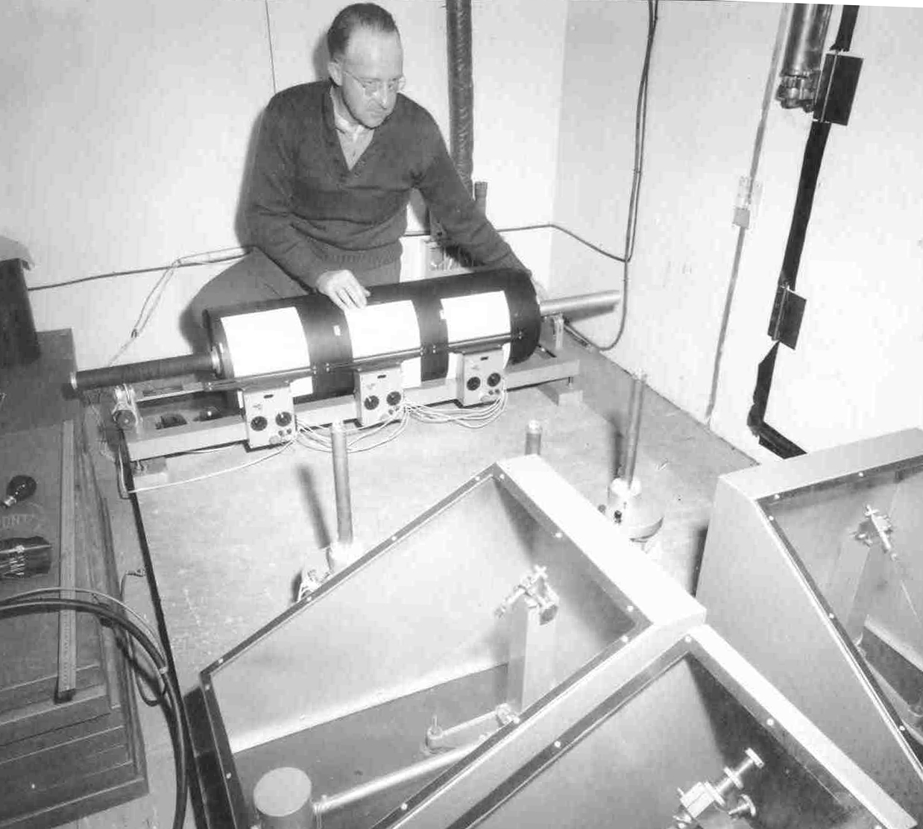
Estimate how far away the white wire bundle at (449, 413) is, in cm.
251.2
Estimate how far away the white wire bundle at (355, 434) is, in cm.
240.2
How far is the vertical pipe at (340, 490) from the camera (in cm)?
135.4
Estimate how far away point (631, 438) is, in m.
1.724
